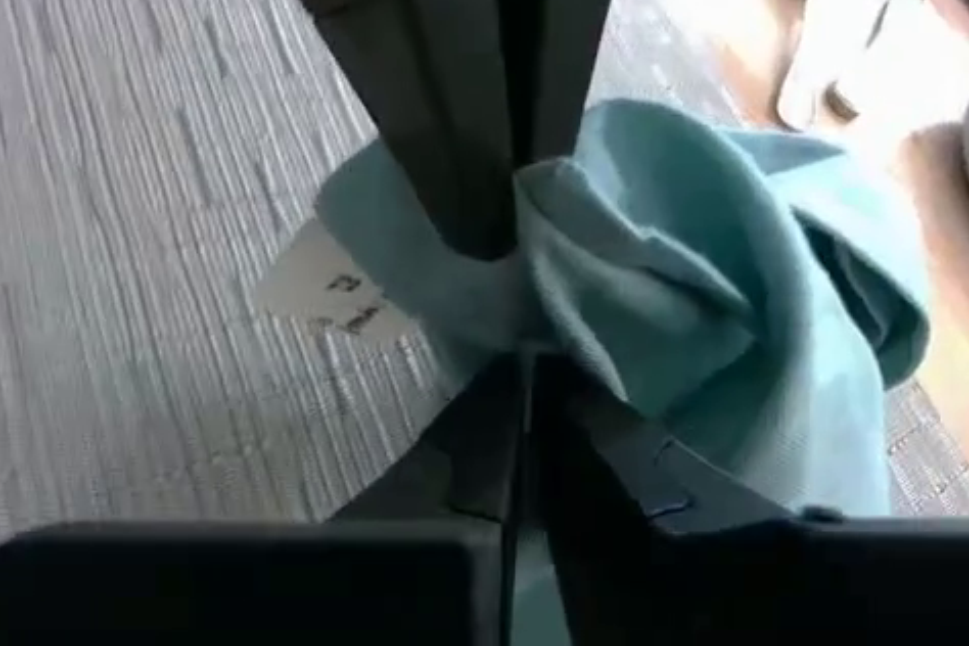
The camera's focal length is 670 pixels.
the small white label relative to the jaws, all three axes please Left: 4.1 centimeters, then up: 1.3 centimeters, then forward: 1.6 centimeters
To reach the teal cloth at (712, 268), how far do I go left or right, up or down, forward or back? Right: 2.4 centimeters, then up: 2.3 centimeters, then back: 0.2 centimeters
